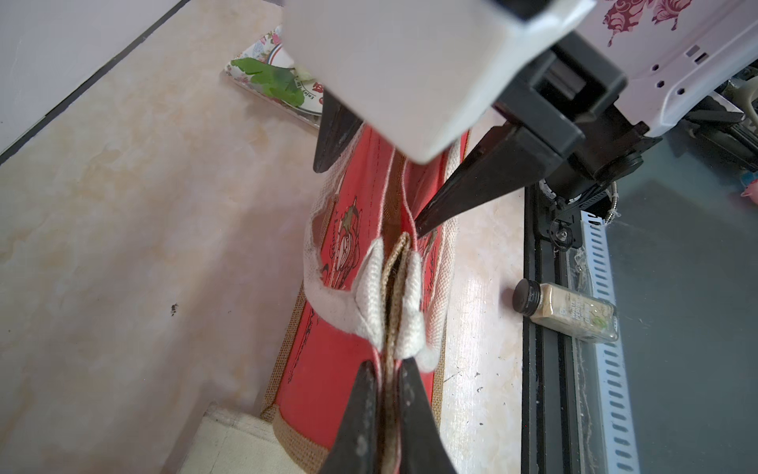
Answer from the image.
The lateral shift required before the jaws line up with the leaf @ column 274, row 78 is 17 centimeters to the left.
The fingertips would draw even with the leaf @ column 274, row 78 after a forward move of 40 centimeters.
